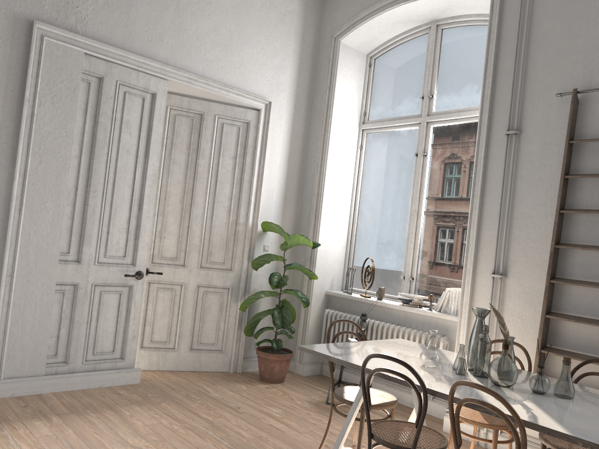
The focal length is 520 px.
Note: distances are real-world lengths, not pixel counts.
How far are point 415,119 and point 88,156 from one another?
325 centimetres

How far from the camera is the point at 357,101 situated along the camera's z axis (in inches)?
237

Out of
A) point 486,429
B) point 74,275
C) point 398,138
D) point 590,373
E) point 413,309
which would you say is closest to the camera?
point 590,373

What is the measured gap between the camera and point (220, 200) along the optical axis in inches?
215

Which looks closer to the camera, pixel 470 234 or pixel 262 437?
pixel 262 437

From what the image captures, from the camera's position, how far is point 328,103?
582 cm

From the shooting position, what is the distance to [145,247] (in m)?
4.78

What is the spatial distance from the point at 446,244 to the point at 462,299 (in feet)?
2.88

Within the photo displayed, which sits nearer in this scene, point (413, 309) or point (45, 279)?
point (45, 279)

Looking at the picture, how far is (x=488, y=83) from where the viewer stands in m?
4.40

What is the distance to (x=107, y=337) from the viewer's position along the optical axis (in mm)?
4611

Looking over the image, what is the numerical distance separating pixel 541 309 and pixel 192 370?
339 cm

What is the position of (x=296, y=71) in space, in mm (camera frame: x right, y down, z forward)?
(-30, -1780, 5865)

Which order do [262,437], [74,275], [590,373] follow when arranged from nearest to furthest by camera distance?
1. [590,373]
2. [262,437]
3. [74,275]

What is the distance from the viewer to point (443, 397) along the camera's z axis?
101 inches

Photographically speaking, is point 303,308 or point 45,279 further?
point 303,308

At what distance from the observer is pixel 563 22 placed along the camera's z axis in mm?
3993

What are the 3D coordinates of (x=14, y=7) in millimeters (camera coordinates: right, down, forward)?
(-2166, -1684, 3940)

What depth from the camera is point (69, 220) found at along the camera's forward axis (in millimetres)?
4336

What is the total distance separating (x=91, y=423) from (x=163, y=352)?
1571 millimetres

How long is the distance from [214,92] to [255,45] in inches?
30.1

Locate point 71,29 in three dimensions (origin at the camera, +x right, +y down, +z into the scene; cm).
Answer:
(-186, -162, 422)

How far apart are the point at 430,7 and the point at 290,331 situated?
3.53m
